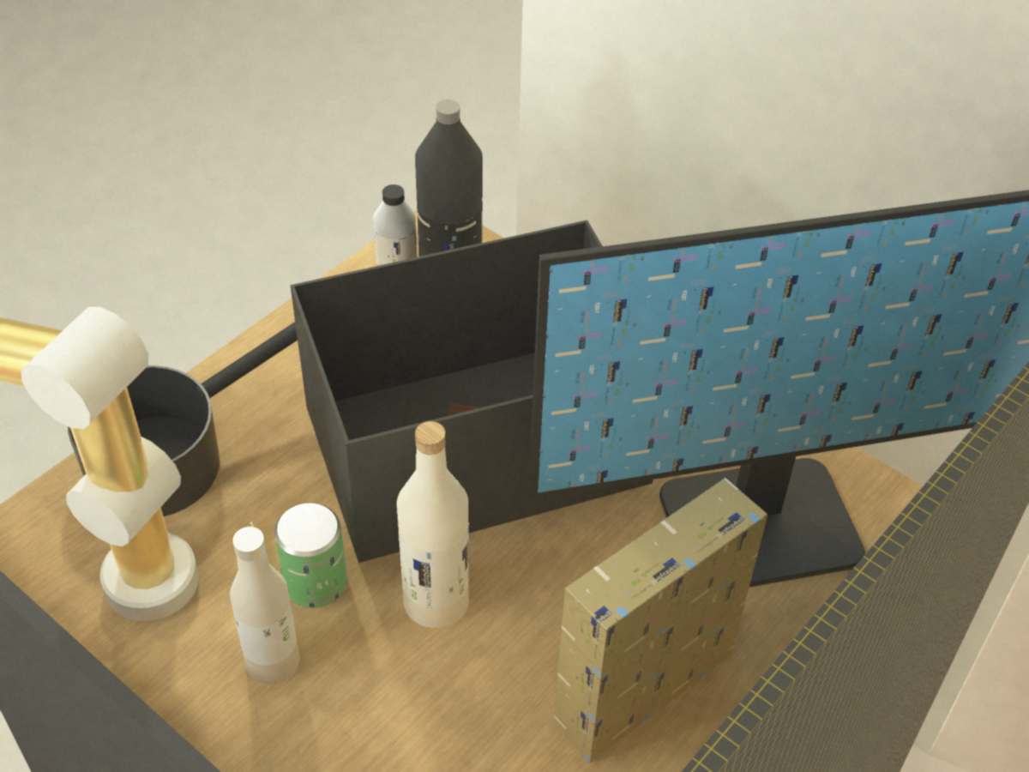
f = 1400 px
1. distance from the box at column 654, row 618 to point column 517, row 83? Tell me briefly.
About 2.61 meters apart.
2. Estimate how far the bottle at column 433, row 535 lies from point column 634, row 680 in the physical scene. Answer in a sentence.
I'd say 0.26 meters.
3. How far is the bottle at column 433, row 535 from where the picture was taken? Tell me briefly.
1.48 meters, roughly.
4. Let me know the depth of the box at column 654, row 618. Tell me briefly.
Close to 1.36 meters.
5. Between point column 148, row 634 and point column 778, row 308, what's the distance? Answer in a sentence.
My estimate is 0.79 meters.
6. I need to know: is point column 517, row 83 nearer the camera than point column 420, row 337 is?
Nope.
